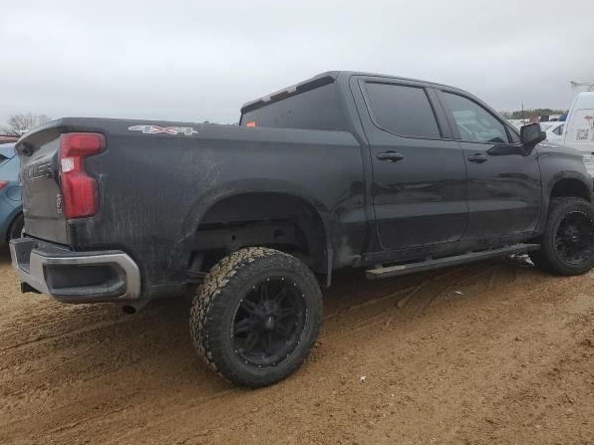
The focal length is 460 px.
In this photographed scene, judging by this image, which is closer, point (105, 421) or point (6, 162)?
point (105, 421)

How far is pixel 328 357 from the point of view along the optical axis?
10.2 feet

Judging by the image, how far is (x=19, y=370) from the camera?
3105 millimetres

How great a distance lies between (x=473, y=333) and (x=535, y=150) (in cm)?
208

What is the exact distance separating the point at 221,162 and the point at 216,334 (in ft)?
3.19

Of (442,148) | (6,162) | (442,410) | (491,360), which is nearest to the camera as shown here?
(442,410)

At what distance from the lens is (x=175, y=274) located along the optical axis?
2.61 m

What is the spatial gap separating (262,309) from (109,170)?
1.15m

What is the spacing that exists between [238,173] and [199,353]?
41.6 inches

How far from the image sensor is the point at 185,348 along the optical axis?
11.0 ft

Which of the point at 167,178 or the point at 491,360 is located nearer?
the point at 167,178

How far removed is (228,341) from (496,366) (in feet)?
5.60

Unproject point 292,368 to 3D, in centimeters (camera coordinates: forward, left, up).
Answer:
(281, 3, -89)

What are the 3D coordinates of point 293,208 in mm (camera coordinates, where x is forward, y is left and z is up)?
(3156, 23, 95)

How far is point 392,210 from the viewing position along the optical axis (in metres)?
3.37

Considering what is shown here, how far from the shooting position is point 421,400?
8.38 feet

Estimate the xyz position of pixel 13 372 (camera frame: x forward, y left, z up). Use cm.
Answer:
(308, 188, -100)

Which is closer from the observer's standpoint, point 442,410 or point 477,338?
point 442,410

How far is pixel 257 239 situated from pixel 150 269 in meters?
0.88

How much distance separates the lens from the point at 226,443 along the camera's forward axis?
2.25m

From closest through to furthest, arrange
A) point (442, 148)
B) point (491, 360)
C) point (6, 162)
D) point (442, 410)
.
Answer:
point (442, 410) → point (491, 360) → point (442, 148) → point (6, 162)

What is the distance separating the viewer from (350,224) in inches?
125

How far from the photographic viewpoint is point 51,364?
318cm
